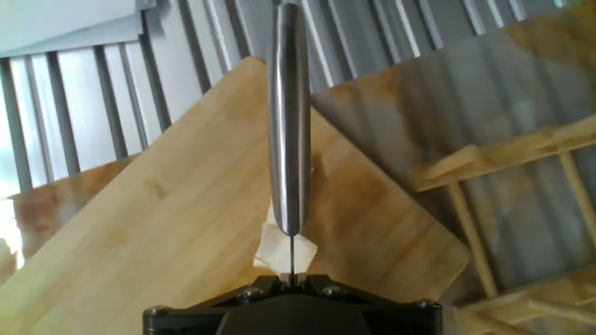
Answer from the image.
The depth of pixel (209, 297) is 30.9 cm.
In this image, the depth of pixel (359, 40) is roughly 36.7 cm.
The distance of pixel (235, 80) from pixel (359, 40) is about 11.6 cm.
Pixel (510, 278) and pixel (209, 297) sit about 23.3 cm from each other.
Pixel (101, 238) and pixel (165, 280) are 5.7 cm apart.
